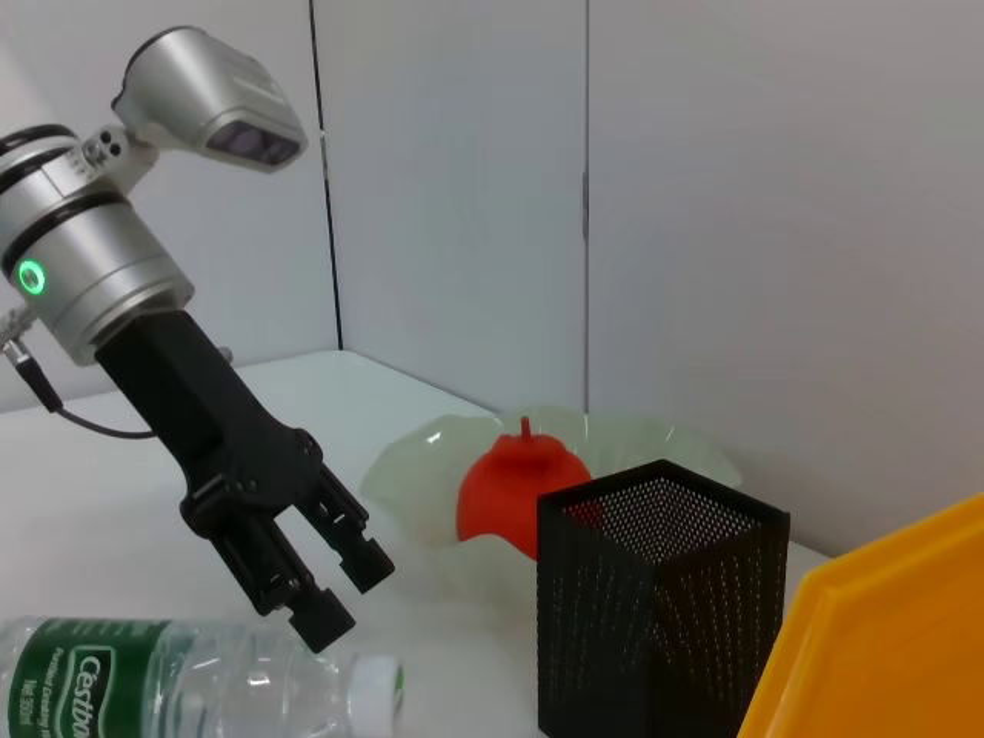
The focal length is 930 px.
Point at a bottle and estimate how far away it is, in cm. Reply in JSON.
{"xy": [77, 677], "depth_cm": 36.8}
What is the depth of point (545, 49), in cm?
67.4
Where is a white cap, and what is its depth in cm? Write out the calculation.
Location: (374, 691)
Opposite edges: (348, 697), (403, 697)
Size in pixels = 403 - 348 = 55 px
Real size ≈ 2.2 cm
Depth = focal length × real size / size in pixels = 930 × 2.2 / 55 = 37.2 cm
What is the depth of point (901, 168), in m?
0.480
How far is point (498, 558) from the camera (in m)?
0.462
